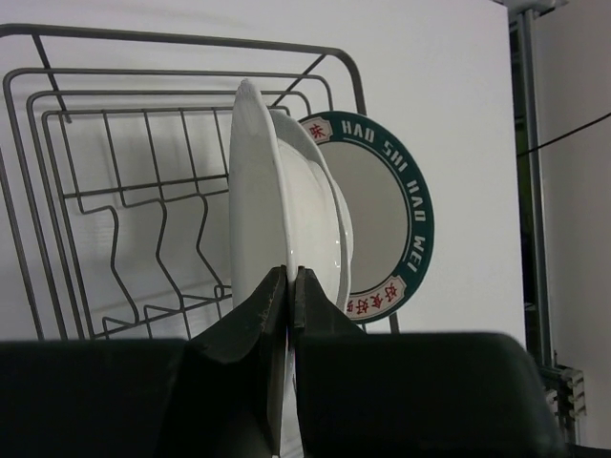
### does the spot at (8,145) exceed 7 inches in distance from the camera
True or false?
true

### Depth ordering question: the spot at (361,149) in front of the spot at (507,20) relative to the camera? True or false?
true

### which is deeper the spot at (402,97) or the spot at (147,301)
Reply in plain English.
Between the spot at (402,97) and the spot at (147,301), the one lying at greater depth is the spot at (402,97).

### Nearer to camera: the spot at (198,81), or the spot at (40,333)? Reply in plain English.
In the comparison between the spot at (198,81) and the spot at (40,333), the closer to the camera is the spot at (40,333).

### The spot at (402,97) from the spot at (198,81), distance? No need to be exact. Reply in plain English.
Going straight from the spot at (402,97) to the spot at (198,81) covers 11 inches.

